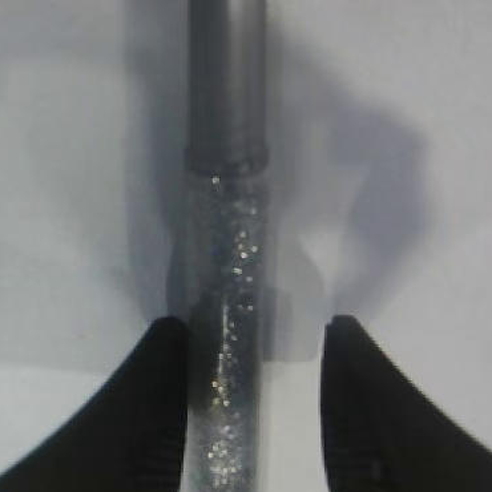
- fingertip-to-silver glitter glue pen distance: 32 mm.
